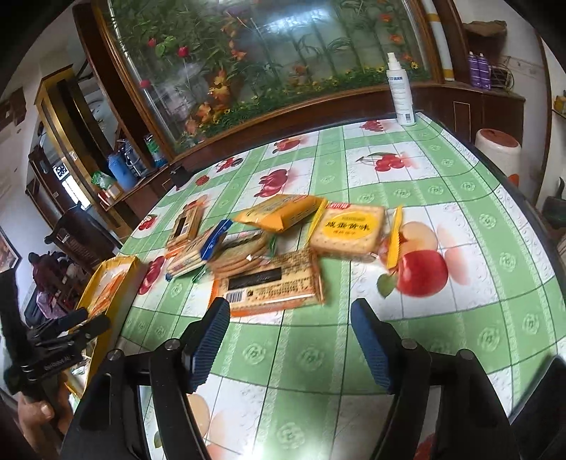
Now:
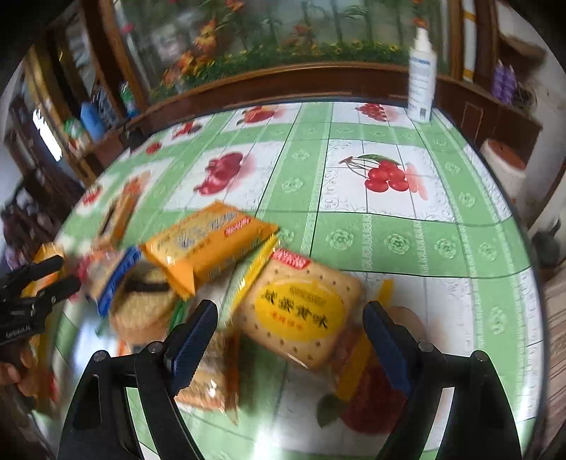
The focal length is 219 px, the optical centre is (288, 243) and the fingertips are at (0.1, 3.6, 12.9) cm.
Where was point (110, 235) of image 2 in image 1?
[187, 233]
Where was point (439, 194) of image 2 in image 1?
[426, 164]
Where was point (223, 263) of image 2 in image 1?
[297, 214]
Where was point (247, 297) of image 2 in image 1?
[316, 229]
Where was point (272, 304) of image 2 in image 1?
[333, 227]
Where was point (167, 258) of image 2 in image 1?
[257, 218]
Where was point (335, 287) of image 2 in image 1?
[369, 211]
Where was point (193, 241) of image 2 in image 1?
[274, 207]
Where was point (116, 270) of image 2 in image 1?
[213, 235]
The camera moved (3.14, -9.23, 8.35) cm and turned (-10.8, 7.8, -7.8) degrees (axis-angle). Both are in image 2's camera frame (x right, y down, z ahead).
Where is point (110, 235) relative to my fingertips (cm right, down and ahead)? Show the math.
In image 1: (187, 233)
Lens distortion: noticeable, but triangulation still works here
Corrected for the turn = (187, 233) rotated by (10.8, -7.8, 7.8) degrees = (149, 171)
Shift in y = 171 - 235 = -64 px
Pixels from centre = 171 - 243 = -72 px
Depth = (focal length · move down - pixels from centre · move ahead) / shift = (219 · (-9.23) - (-72) · 8.35) / (-64) = (-2021.37 - (-601.2)) / (-64) = -1420.17 / (-64) = 22.2 cm
Right of the camera ≈ -24.1 cm
Down from the camera ≈ -1.1 cm
From the fingertips = (right, down, depth) - fingertips = (-24.1, -1.1, 22.2) - (0.1, 3.6, 12.9) = (-24.2, -4.7, 9.3) cm
Is that point where the fingertips would close? no
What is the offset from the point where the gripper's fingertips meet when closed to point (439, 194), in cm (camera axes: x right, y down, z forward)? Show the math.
In image 1: (426, 164)
Lens distortion: too large to triangulate
Depth ≈ 18.8 cm
Right of the camera ≈ 16.1 cm
Down from the camera ≈ -5.2 cm
From the fingertips = (right, down, depth) - fingertips = (16.1, -5.2, 18.8) - (0.1, 3.6, 12.9) = (16.0, -8.8, 5.9) cm
Is that point where the fingertips would close? no
